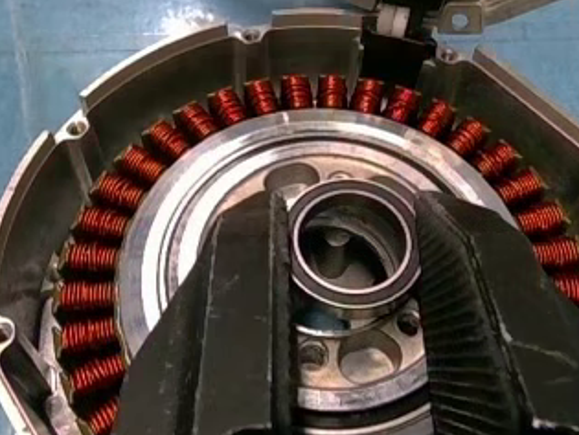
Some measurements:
Operator: Tell me how far into the scene the spot at pixel (136, 118) sits, measured from the camera. Reply in plain English.
Robot: Around 5.0 in.
Operator: Guess how far the spot at pixel (401, 120) is from the lens. Reply in plain English.
Robot: About 5.0 in from the camera.
Operator: What's the depth to the spot at pixel (385, 200)? Reply in plain English.
Robot: Looks like 4.1 in.
Operator: How far is the spot at pixel (173, 384) to the spot at pixel (136, 118)? Reply in plain English.
Robot: The distance is about 2.8 in.
Operator: Estimate the distance between the camera and the spot at pixel (173, 384). Reply in plain English.
Robot: Its depth is about 2.6 in.
